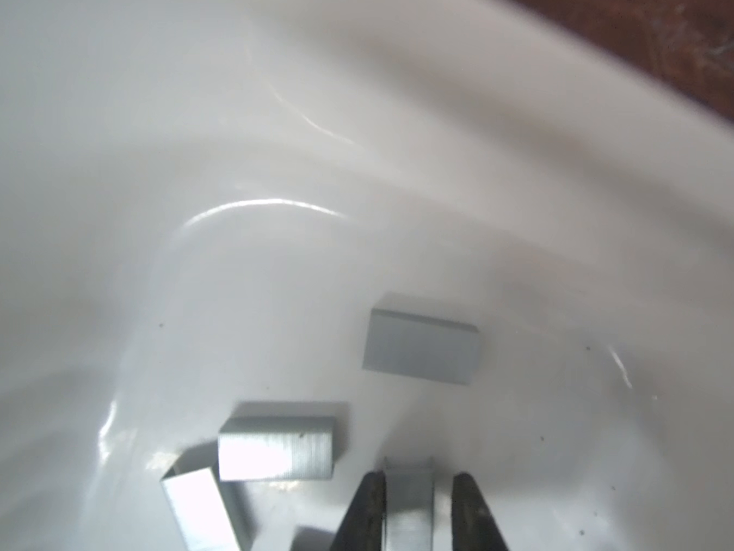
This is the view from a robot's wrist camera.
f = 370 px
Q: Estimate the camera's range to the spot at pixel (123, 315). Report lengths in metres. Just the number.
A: 0.090
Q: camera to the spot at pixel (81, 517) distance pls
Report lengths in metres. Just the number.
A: 0.101
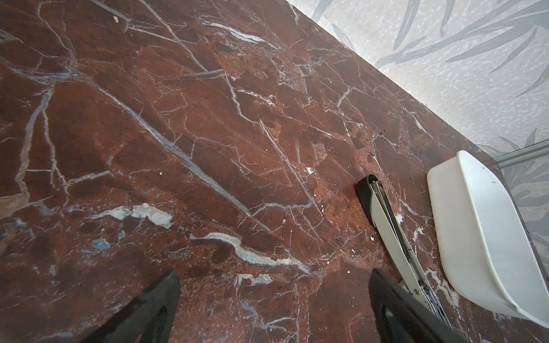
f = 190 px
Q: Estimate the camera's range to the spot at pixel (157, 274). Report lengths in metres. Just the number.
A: 0.151
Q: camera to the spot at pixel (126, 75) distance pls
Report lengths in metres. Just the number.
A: 0.199
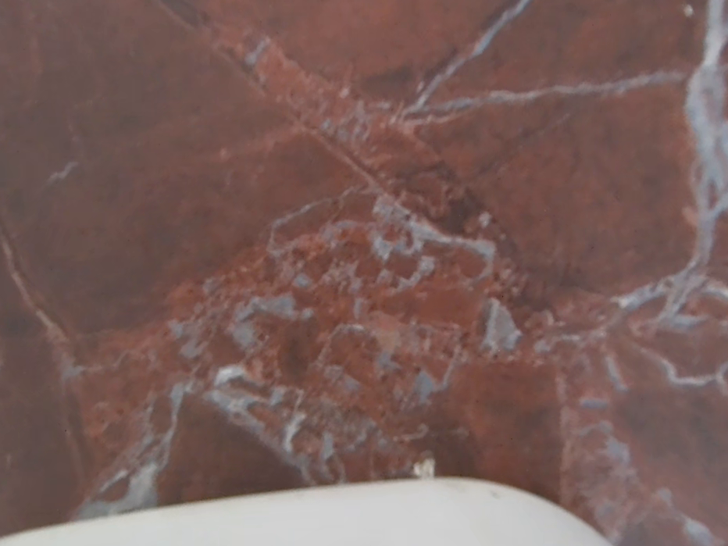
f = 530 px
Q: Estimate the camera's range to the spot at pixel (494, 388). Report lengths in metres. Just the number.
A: 0.099
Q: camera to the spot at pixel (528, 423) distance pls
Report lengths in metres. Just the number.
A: 0.099
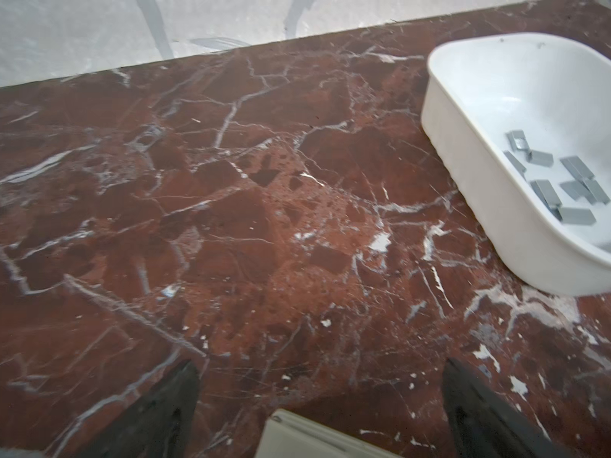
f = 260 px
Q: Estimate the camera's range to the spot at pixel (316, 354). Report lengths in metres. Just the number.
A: 0.176
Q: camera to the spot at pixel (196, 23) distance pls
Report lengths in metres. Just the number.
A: 0.409
